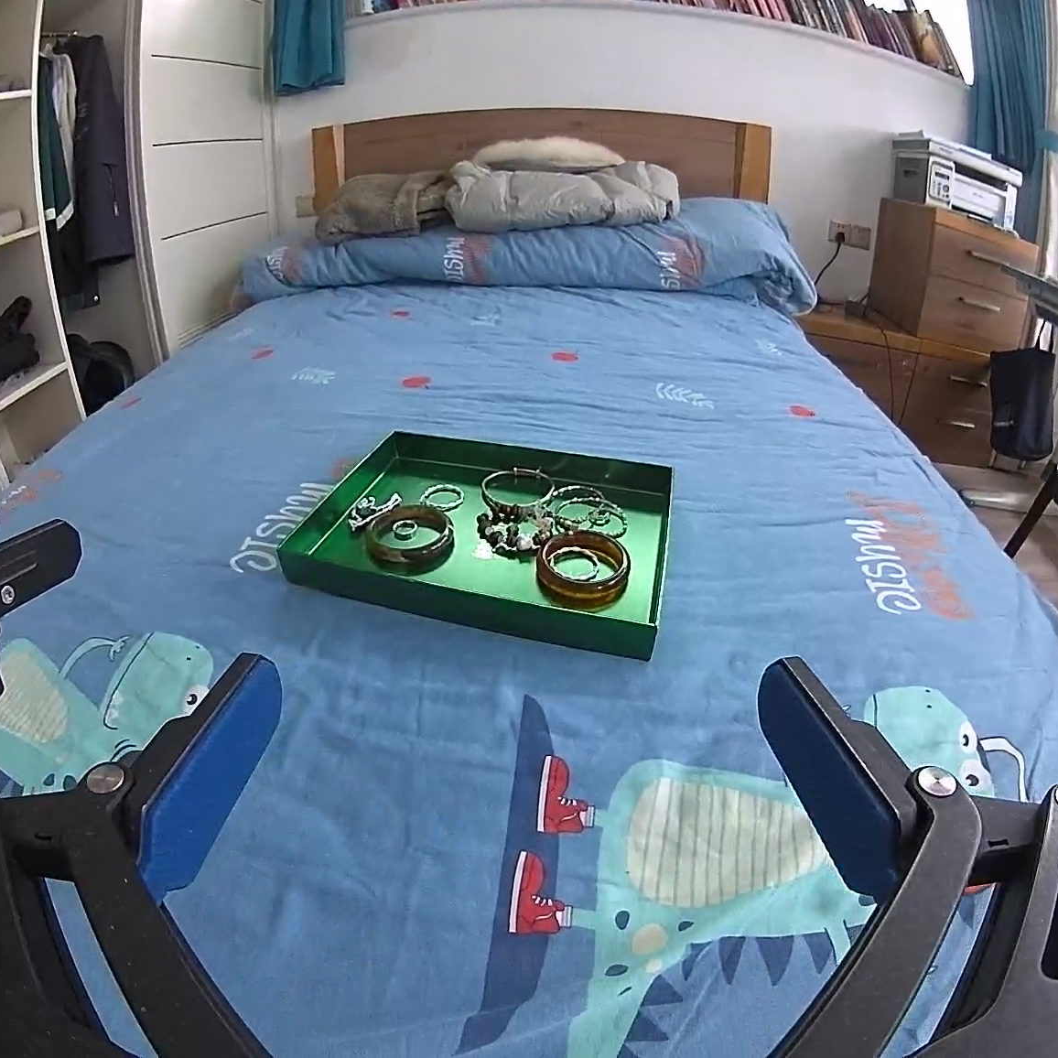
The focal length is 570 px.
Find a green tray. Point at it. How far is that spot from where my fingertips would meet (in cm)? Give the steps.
Where the fingertips would meet: pixel (525, 648), depth: about 12.9 cm
Green tray: pixel (514, 609), depth: about 38.5 cm
Forward = object depth - fingertip depth = 38.5 - 12.9 = 25.6 cm
Right of the fingertips: about -0.5 cm
Down from the fingertips: about 4.4 cm
Distance = sqrt(forward^2 + right^2 + down^2) = sqrt(25.6^2 + (-0.5)^2 + 4.4^2) = 26.0 cm
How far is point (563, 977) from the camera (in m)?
0.203
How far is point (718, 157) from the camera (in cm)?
152.7
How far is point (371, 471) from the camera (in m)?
0.565
